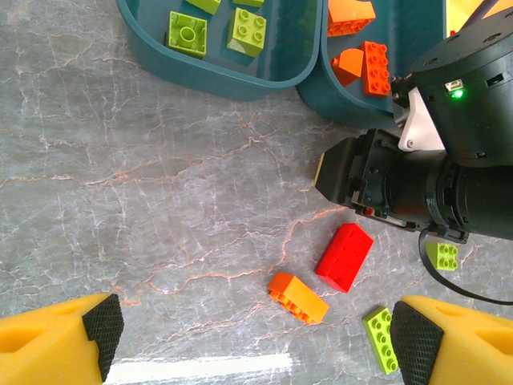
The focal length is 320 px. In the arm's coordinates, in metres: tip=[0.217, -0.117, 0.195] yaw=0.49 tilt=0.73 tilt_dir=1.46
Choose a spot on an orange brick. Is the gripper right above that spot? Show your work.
Orange brick: at (294, 296)
Spot straight below the gripper: (157, 262)
Gap right in the picture ≈ 0.112 m
Gap up in the picture ≈ -0.032 m
Picture right, in the arm's axes = (cos(yaw), sin(yaw)) = (cos(0.49), sin(0.49)) = (0.882, 0.471)
Picture up, in the arm's axes = (-sin(yaw), cos(yaw)) = (-0.471, 0.882)
Move = gap right × picture right + gap up × picture up = 0.112 × (0.882, 0.471) + (-0.032) × (-0.471, 0.882) = (0.114, 0.025) m
Target = tip + move = (0.217, -0.117) + (0.114, 0.025) = (0.331, -0.092) m
Distance to move = √(0.114² + 0.025²) = 0.117 m
Lined up (within 0.02 m)? 0.117 ≥ 0.02, so no
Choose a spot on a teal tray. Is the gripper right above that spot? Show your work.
Teal tray: at (228, 74)
Spot straight below the gripper: (157, 262)
Gap right in the picture ≈ 0.037 m
Gap up in the picture ≈ 0.140 m
Picture right, in the arm's axes = (cos(yaw), sin(yaw)) = (cos(0.49), sin(0.49)) = (0.882, 0.471)
Picture up, in the arm's axes = (-sin(yaw), cos(yaw)) = (-0.471, 0.882)
Move = gap right × picture right + gap up × picture up = 0.037 × (0.882, 0.471) + 0.140 × (-0.471, 0.882) = (-0.033, 0.141) m
Target = tip + move = (0.217, -0.117) + (-0.033, 0.141) = (0.184, 0.024) m
Distance to move = √((-0.033)² + 0.141²) = 0.145 m
Lined up (within 0.02 m)? 0.145 ≥ 0.02, so no
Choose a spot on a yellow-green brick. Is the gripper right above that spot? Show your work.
Yellow-green brick: at (377, 322)
Spot straight below the gripper: (157, 262)
Gap right in the picture ≈ 0.224 m
Gap up in the picture ≈ -0.072 m
Picture right, in the arm's axes = (cos(yaw), sin(yaw)) = (cos(0.49), sin(0.49)) = (0.882, 0.471)
Picture up, in the arm's axes = (-sin(yaw), cos(yaw)) = (-0.471, 0.882)
Move = gap right × picture right + gap up × picture up = 0.224 × (0.882, 0.471) + (-0.072) × (-0.471, 0.882) = (0.231, 0.042) m
Target = tip + move = (0.217, -0.117) + (0.231, 0.042) = (0.448, -0.075) m
Distance to move = √(0.231² + 0.042²) = 0.235 m
Lined up (within 0.02 m)? 0.235 ≥ 0.02, so no
